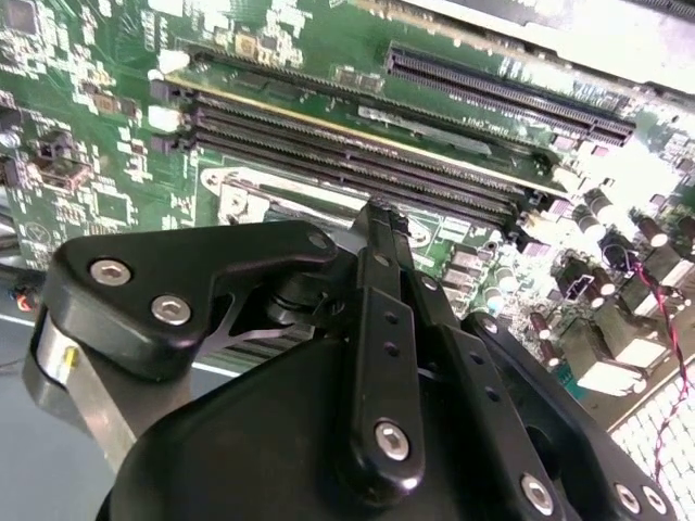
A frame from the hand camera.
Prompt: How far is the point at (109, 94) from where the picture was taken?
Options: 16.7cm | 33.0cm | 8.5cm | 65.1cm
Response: 16.7cm

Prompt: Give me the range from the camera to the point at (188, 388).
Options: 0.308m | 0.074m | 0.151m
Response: 0.074m

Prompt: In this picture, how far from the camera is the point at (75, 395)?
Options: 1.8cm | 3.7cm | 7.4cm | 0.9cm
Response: 7.4cm

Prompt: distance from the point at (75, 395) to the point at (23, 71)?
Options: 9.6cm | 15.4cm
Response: 15.4cm

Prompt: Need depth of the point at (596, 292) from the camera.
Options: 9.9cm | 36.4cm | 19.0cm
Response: 19.0cm

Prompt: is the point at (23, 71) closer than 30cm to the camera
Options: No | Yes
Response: Yes

